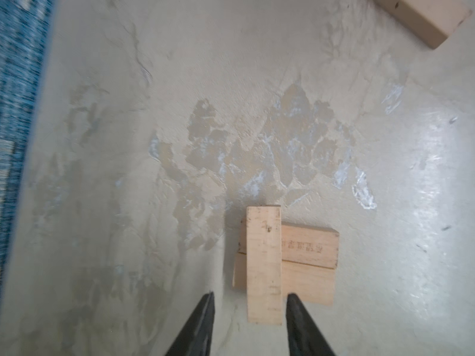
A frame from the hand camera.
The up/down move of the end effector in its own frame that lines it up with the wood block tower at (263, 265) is 31 millimeters down.
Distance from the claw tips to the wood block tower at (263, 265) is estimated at 49 millimeters.
